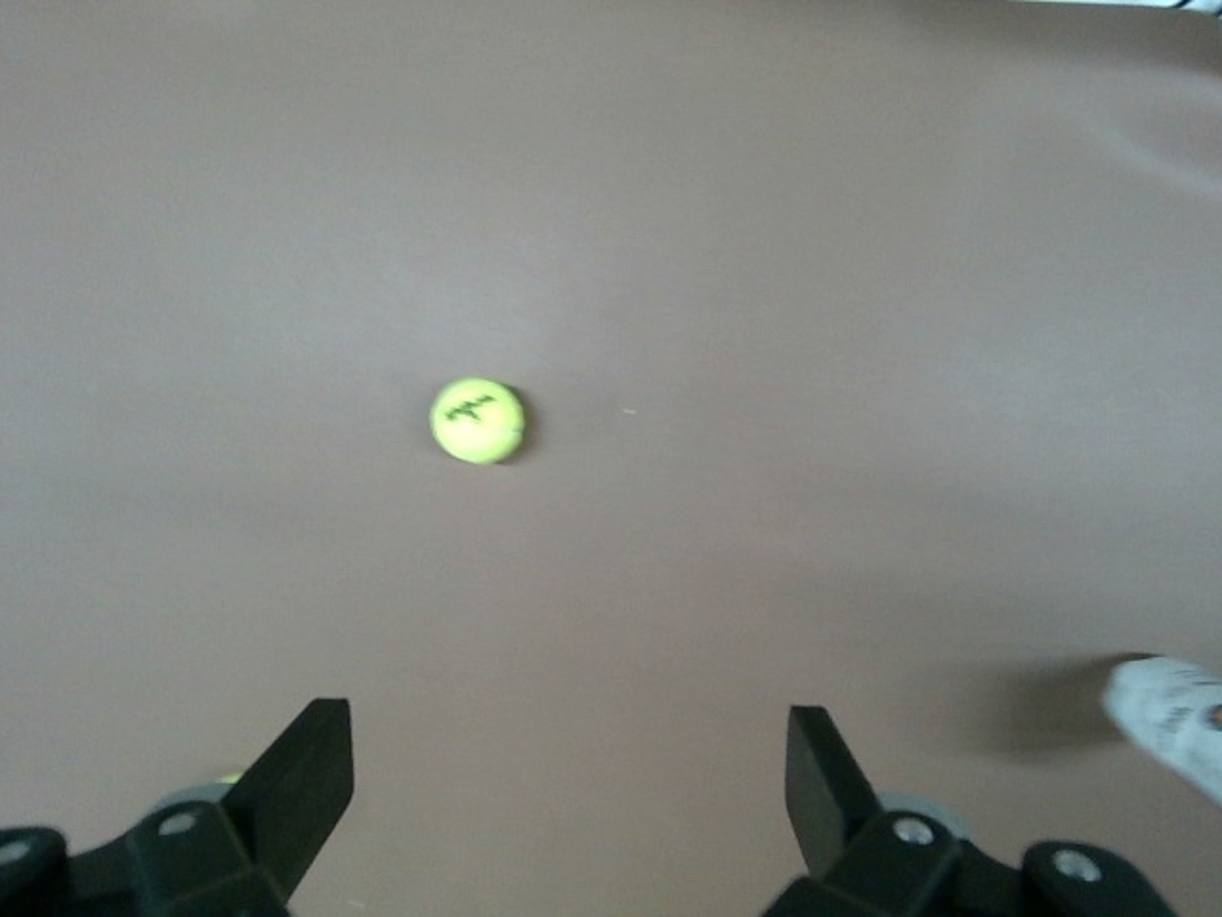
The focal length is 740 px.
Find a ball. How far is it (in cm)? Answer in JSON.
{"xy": [478, 419], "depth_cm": 58.5}
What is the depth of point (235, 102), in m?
0.641
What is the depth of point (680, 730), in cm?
65.0
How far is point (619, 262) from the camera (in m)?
0.620
